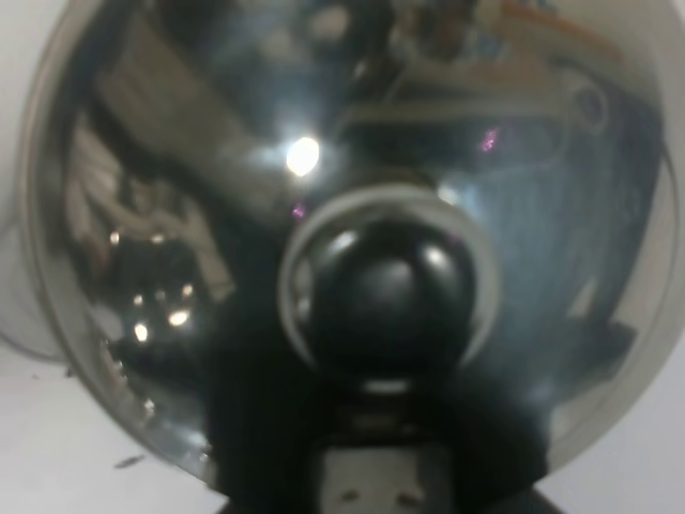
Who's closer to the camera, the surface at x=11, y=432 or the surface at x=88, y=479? surface at x=11, y=432
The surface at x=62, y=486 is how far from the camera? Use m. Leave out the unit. 0.314
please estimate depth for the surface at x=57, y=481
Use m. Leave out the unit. 0.308
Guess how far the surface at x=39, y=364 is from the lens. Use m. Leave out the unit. 0.240
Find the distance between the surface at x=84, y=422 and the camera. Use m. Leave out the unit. 0.283
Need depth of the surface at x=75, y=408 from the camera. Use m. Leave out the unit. 0.273
